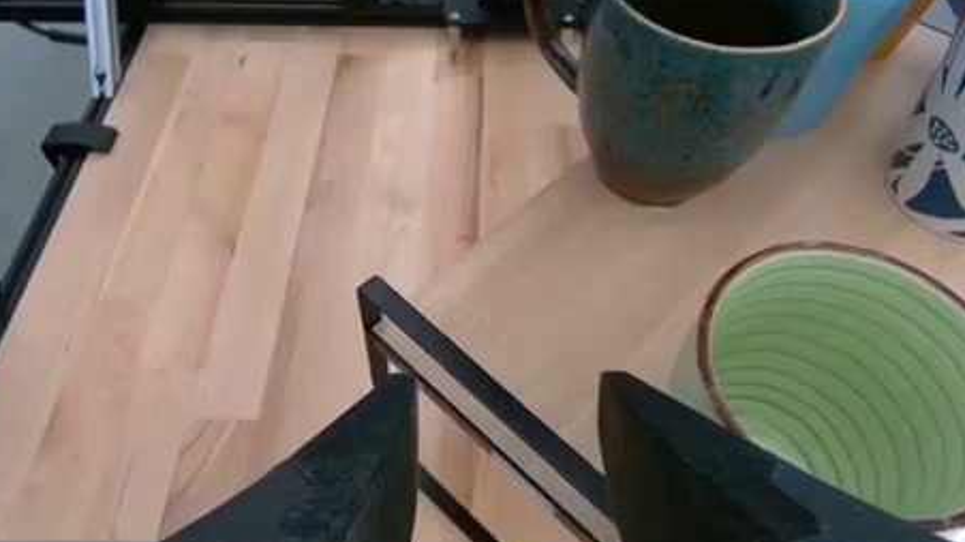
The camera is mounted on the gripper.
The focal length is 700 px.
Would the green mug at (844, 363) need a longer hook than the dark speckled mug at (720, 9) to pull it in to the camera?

no

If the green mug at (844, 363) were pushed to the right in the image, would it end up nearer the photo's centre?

no

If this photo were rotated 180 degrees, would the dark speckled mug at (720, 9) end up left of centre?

yes

